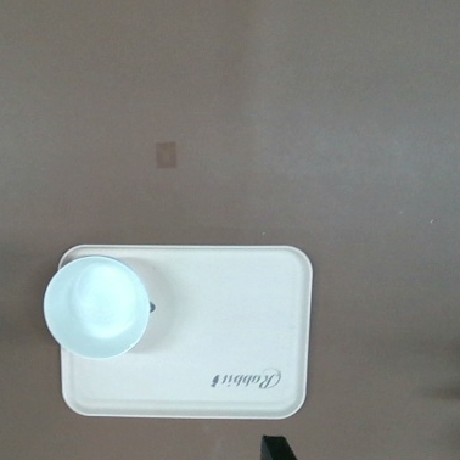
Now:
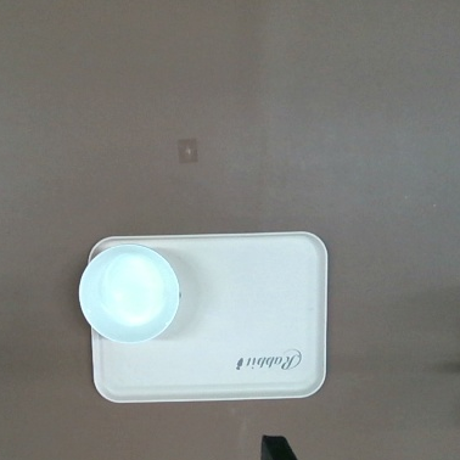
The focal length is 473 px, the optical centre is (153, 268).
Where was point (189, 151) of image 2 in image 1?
[167, 155]
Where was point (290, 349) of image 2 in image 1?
[269, 368]
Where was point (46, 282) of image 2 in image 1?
[15, 289]
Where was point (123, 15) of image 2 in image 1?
[100, 5]
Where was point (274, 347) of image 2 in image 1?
[252, 365]
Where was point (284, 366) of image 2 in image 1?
[262, 386]
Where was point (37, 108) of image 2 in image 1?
[6, 106]
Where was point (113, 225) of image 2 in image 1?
[85, 232]
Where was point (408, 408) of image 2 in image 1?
[392, 433]
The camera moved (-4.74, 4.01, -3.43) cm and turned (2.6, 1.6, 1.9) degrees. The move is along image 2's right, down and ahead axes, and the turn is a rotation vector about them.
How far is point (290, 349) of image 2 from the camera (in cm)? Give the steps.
In image 1: (269, 368)
Lens distortion: small
Corrected for the turn = (269, 368) rotated by (-2.6, -1.6, -1.9) degrees = (260, 386)
Shift in y = 386 - 349 = 37 px
Pixels from centre = 386 - 268 = 118 px
Depth = (focal length * move down - pixels from centre * move ahead) / shift = (473 * 4.01 - 118 * (-3.43)) / 37 = (1896.73 - (-404.74)) / 37 = 2301.47 / 37 = 62.2 cm
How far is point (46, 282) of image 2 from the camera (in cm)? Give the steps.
In image 1: (15, 289)
Lens distortion: small
Corrected for the turn = (15, 289) rotated by (-2.6, -1.6, -1.9) degrees = (1, 316)
Shift in x = 1 - 46 = -45 px
Pixels from centre = 1 - 153 = -152 px
Depth = (focal length * move right - pixels from centre * move ahead) / shift = (473 * (-4.74) - (-152) * (-3.43)) / (-45) = (-2242.02 - 521.36) / (-45) = -2763.38 / (-45) = 61.4 cm
